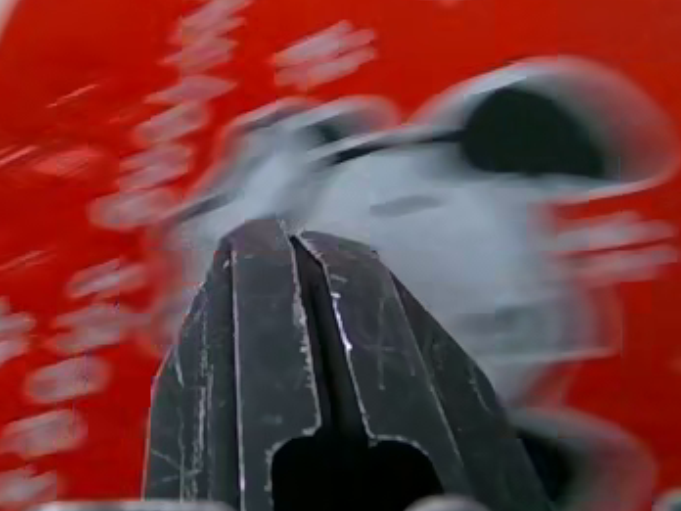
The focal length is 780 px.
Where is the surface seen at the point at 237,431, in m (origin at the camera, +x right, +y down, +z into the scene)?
(-0.008, 0.014, 0.064)

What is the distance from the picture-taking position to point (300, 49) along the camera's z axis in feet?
0.463

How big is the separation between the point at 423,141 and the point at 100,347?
0.204 feet

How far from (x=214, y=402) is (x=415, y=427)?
0.017 m

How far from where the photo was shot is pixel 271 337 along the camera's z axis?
71mm

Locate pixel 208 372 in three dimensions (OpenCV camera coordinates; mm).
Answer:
(-12, 11, 70)

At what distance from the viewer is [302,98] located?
13.7 cm

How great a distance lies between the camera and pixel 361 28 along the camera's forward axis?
140mm

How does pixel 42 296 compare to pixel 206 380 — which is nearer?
pixel 206 380

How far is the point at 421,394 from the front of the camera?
6.9cm

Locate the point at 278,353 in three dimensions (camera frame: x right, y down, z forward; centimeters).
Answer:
(-0.6, 0.9, 7.0)

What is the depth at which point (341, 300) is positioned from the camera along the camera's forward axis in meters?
0.077

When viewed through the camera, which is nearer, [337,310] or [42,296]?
[337,310]

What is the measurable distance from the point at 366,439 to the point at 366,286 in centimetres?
1.9

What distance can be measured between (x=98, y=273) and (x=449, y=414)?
8.0cm

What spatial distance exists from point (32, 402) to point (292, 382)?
0.237 feet

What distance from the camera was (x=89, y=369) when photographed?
12.2 cm

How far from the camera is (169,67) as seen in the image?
0.144 metres

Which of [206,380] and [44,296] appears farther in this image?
[44,296]

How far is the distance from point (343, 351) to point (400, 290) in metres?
0.011

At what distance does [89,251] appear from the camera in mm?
131
